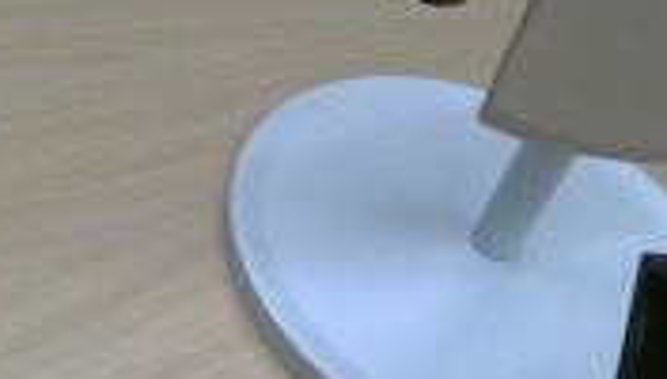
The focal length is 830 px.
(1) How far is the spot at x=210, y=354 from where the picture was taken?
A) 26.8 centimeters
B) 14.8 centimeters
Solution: A
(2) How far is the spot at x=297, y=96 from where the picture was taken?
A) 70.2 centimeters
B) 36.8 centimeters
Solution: B
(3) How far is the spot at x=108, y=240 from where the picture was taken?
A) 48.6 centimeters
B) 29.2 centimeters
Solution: B
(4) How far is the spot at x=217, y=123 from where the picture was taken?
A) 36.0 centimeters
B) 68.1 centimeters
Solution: A
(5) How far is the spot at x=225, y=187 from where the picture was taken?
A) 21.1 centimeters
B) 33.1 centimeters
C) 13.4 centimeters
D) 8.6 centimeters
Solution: B
